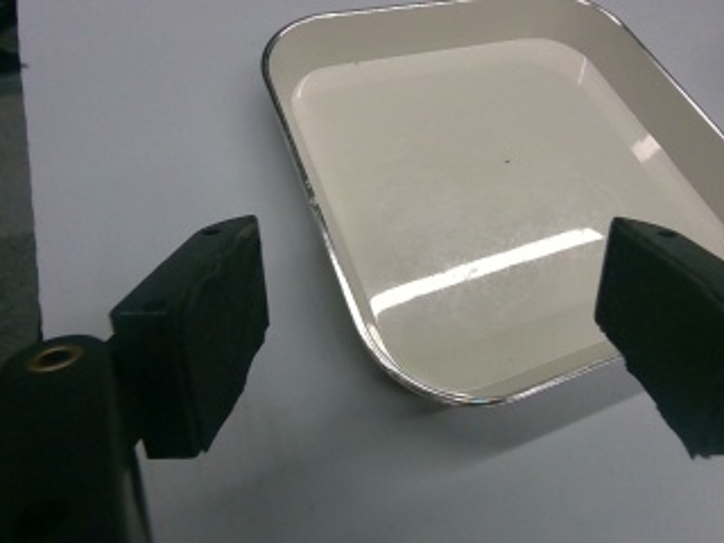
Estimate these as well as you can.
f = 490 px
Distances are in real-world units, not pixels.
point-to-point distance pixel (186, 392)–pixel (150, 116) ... 5.5 inches
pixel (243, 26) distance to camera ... 8.2 inches
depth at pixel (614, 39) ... 7.9 inches
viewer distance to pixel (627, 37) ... 7.7 inches
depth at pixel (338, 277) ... 5.1 inches
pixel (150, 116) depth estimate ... 7.0 inches
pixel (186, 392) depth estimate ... 2.8 inches
